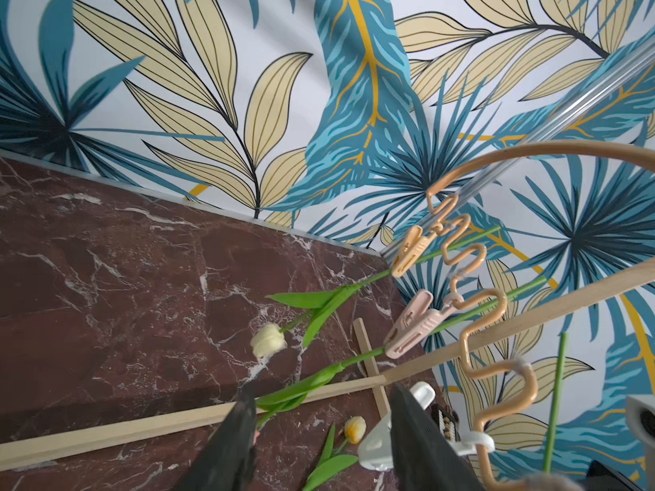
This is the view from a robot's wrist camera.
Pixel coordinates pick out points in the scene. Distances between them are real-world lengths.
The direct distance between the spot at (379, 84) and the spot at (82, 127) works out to 0.493 metres.
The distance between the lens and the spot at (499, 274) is 0.767 metres.
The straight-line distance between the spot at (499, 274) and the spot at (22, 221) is 0.974 metres.
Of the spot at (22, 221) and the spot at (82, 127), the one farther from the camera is the spot at (82, 127).
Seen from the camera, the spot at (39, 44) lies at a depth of 0.330 metres.
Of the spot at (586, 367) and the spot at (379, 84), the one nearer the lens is the spot at (379, 84).
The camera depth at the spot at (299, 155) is 0.581 metres.
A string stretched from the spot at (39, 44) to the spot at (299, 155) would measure 0.389 metres.
